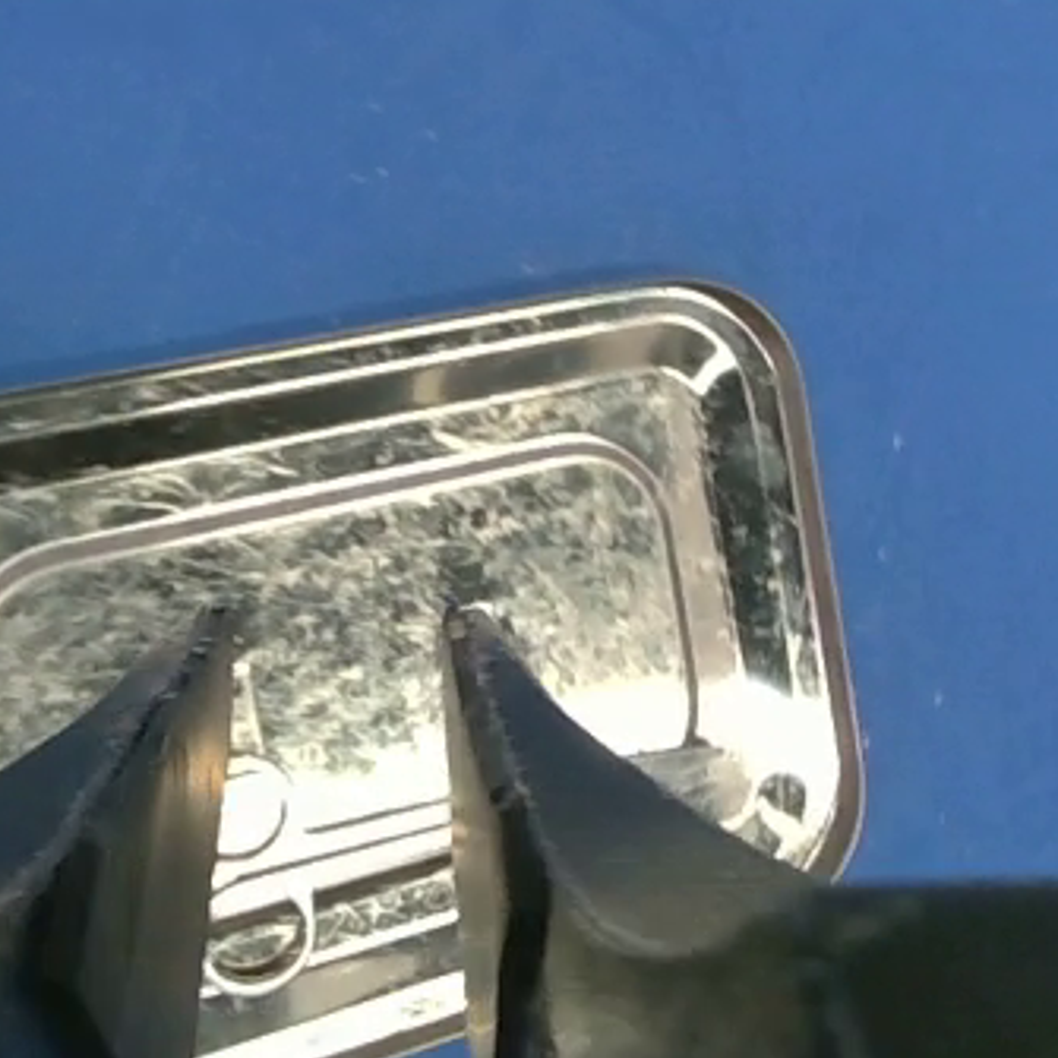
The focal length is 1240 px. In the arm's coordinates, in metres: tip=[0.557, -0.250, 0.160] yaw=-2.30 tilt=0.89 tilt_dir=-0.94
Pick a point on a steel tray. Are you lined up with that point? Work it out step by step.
Steel tray: at (582, 468)
Spot straight below the gripper: (210, 540)
Error right in the image ~ 0.090 m
Error up in the image ~ 0.016 m
Image right, in the arm's axes = (cos(yaw), sin(yaw)) = (cos(-2.30), sin(-2.30)) = (-0.666, -0.746)
Image up, in the arm's axes = (-sin(yaw), cos(yaw)) = (0.746, -0.666)
Move = error right * image right + error up * image up = 0.090 * (-0.666, -0.746) + 0.016 * (0.746, -0.666) = (-0.048, -0.078) m
Goal = tip + move = (0.557, -0.250) + (-0.048, -0.078) = (0.509, -0.328) m
Length of the move = sqrt((-0.048)**2 + (-0.078)**2) = 0.092 m
Lined up (within 0.02 m)? 0.092 >= 0.02, so no
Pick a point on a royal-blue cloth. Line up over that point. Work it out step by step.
Royal-blue cloth: at (1009, 77)
Spot straight below the gripper: (210, 540)
Error right in the image ~ 0.217 m
Error up in the image ~ 0.124 m
Image right, in the arm's axes = (cos(yaw), sin(yaw)) = (cos(-2.30), sin(-2.30)) = (-0.666, -0.746)
Image up, in the arm's axes = (-sin(yaw), cos(yaw)) = (0.746, -0.666)
Move = error right * image right + error up * image up = 0.217 * (-0.666, -0.746) + 0.124 * (0.746, -0.666) = (-0.052, -0.244) m
Goal = tip + move = (0.557, -0.250) + (-0.052, -0.244) = (0.505, -0.494) m
Length of the move = sqrt((-0.052)**2 + (-0.244)**2) = 0.249 m
Lined up before the move (within 0.02 m)? 0.249 >= 0.02, so no
